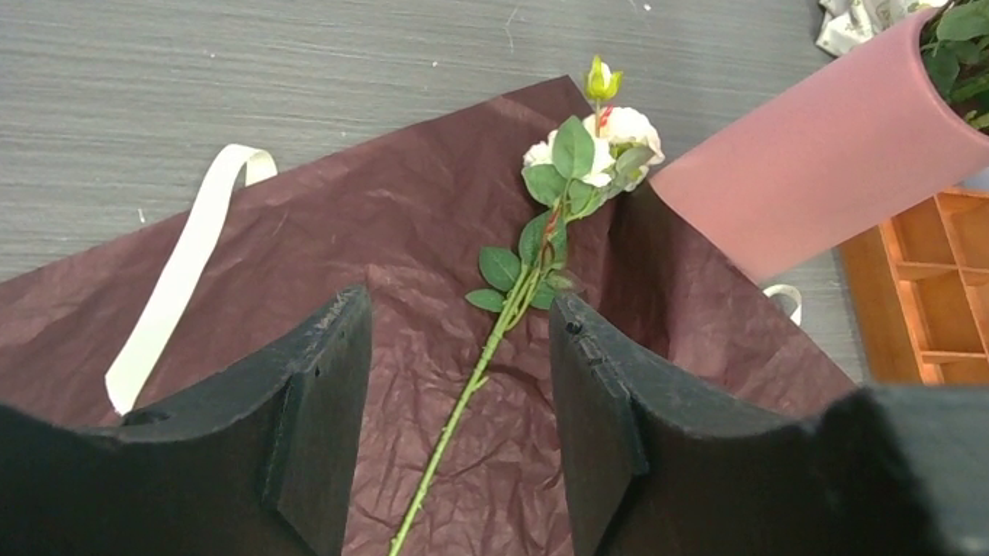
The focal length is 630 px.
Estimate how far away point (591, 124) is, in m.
0.53
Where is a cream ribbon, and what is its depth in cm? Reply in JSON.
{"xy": [238, 157], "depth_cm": 45.2}
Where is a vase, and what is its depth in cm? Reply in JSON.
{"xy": [854, 145], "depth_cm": 34.5}
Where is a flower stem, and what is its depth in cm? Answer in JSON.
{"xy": [520, 295], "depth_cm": 48.3}
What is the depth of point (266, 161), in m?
0.47
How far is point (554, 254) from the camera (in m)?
0.49
